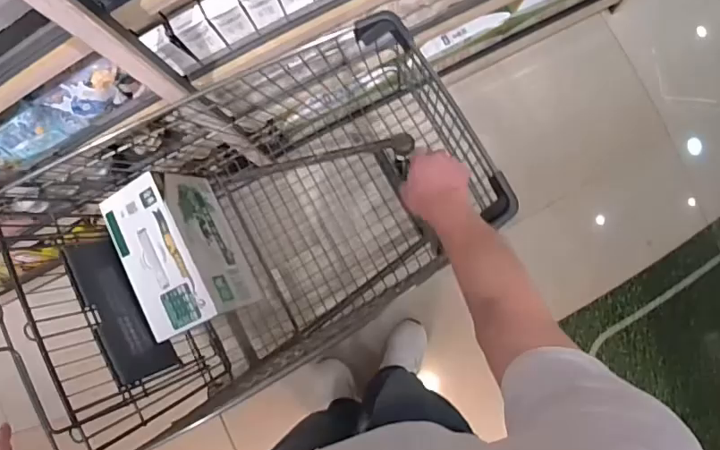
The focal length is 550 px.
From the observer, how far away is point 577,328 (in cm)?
143.4

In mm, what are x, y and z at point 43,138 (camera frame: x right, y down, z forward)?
(-546, -149, 839)

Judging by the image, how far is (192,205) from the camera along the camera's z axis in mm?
974

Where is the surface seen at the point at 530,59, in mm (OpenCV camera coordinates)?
(515, -465, 1516)

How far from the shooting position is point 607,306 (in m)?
1.436

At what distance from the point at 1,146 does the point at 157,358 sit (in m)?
0.469

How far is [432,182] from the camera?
72.1 centimetres

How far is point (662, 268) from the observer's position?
56.43 inches

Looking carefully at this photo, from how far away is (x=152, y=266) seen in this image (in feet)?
2.931

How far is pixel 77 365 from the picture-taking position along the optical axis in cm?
73.4

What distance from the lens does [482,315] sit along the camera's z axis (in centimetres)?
51.0

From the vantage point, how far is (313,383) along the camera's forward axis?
53.15 inches

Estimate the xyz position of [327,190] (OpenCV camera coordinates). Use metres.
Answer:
(-0.063, -0.067, 1.070)
